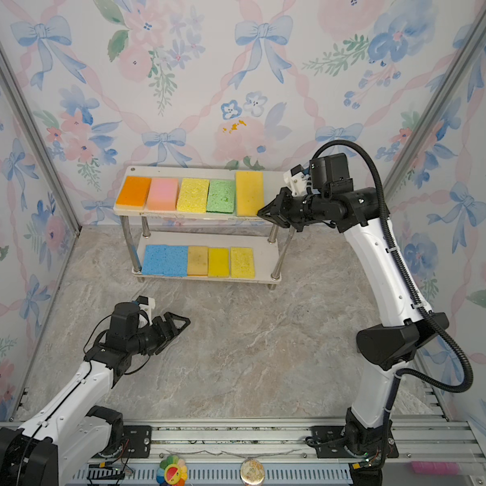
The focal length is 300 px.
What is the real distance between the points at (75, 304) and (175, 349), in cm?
37.9
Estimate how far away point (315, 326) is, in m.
0.964
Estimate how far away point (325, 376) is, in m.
0.864
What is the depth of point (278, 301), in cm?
101.8
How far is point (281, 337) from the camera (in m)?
0.937
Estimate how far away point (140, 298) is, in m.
0.804
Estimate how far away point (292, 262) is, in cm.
112.8
